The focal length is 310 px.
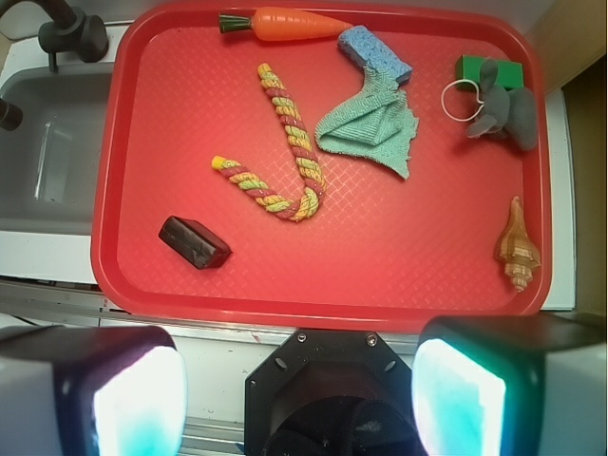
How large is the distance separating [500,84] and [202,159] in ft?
1.032

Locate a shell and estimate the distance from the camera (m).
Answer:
[518,251], 0.279 m

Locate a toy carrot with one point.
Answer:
(294, 22)

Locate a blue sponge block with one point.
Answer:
[373,52]

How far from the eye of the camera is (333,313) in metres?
0.294

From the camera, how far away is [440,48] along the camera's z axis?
0.330m

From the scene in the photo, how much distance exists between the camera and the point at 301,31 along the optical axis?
1.054 feet

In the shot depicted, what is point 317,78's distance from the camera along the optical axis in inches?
12.91

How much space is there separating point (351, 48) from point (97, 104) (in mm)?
287

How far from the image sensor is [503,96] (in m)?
0.287

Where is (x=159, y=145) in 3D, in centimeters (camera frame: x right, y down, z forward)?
(-13.6, -9.1, 32.3)

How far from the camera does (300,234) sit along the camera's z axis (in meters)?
0.314

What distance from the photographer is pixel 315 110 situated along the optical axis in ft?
1.065

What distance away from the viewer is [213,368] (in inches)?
12.05

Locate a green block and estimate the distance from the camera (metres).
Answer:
[510,75], 0.302 metres

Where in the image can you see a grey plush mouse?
(503, 107)

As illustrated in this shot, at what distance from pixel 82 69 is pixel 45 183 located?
14.0 centimetres

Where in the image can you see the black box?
[194, 241]

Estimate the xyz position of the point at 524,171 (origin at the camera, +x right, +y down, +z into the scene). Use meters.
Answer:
(0.246, -0.064, 0.311)

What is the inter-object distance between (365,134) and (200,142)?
168 mm
